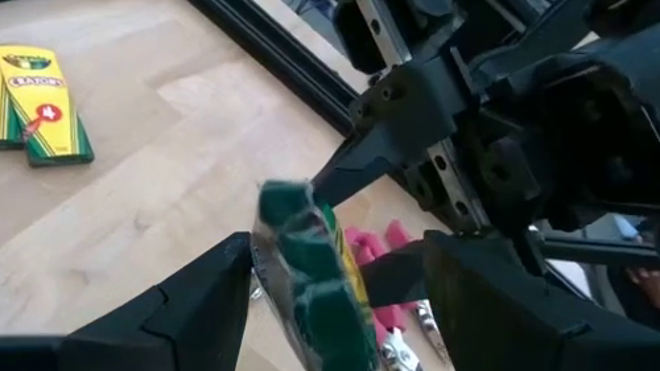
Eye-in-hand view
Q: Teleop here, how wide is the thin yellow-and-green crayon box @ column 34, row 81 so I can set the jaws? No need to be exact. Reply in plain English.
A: The real width of the thin yellow-and-green crayon box @ column 34, row 81 is roughly 35 mm.
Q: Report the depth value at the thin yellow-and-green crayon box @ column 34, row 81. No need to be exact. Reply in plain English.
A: Relative to the camera, the thin yellow-and-green crayon box @ column 34, row 81 sits at a depth of 286 mm.
